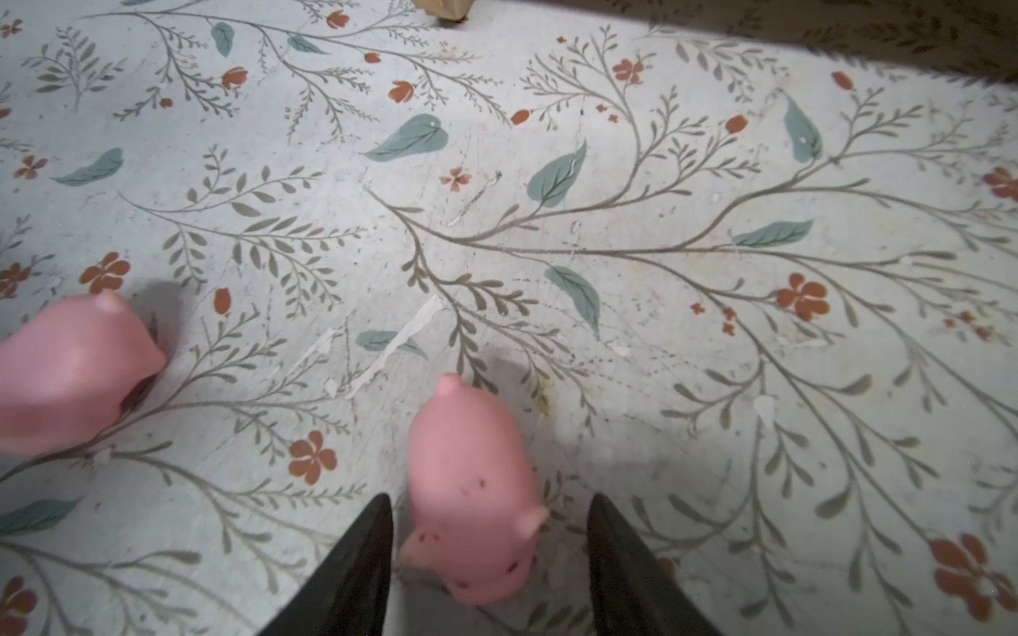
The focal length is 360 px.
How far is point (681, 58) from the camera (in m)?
0.152
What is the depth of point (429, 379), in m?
0.114
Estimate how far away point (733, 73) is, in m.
0.148
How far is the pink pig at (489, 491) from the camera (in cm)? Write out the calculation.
Actual size: about 3.0 cm
Endpoints: (409, 485), (538, 495)
Size in the image = sqrt((538 - 409)^2 + (495 - 485)^2) = 129 px
Depth = focal length * actual size / size in the image = 360 * 3.0 / 129 = 8.4 cm
